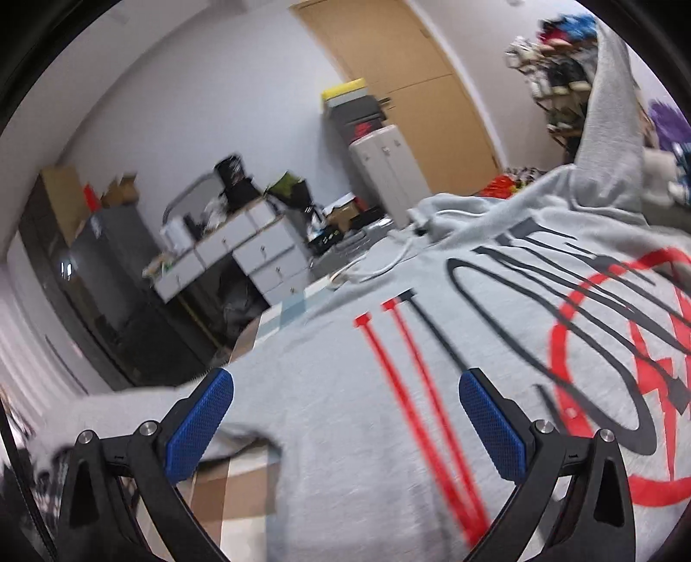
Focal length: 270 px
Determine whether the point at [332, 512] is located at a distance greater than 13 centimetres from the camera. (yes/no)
Yes.
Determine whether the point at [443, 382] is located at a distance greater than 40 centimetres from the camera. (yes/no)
No.
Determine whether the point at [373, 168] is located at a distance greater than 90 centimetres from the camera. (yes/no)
Yes.
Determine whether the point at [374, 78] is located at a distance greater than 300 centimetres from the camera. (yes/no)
No.
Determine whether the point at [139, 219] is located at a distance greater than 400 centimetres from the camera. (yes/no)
No.
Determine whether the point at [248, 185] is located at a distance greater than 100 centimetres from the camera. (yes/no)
Yes.
